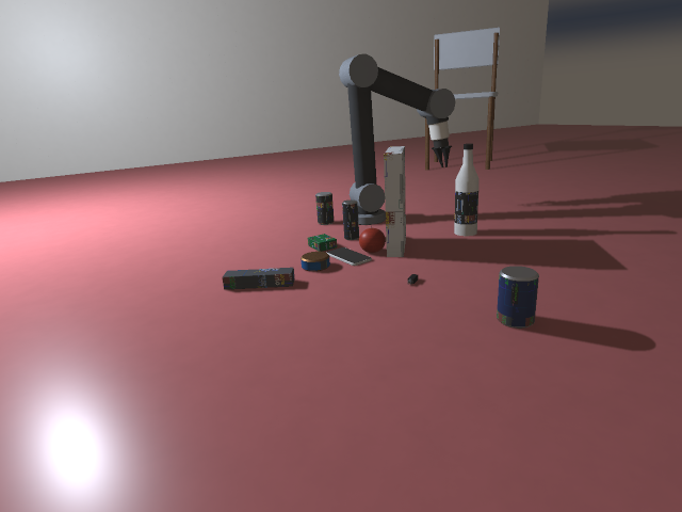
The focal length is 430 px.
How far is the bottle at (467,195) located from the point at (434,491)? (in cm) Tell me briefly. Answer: ~107 centimetres
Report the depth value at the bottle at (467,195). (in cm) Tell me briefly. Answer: Around 143 centimetres.
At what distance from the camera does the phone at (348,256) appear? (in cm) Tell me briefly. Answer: It's about 133 centimetres away.
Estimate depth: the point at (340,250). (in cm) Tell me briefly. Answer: About 139 centimetres from the camera.
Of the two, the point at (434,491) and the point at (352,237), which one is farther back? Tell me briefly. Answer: The point at (352,237) is further.
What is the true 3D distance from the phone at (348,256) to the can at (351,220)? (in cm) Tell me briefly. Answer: Around 20 centimetres, point to point.
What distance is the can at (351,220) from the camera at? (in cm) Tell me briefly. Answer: Close to 148 centimetres.
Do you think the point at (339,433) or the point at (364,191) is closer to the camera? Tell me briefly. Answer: The point at (339,433) is closest.
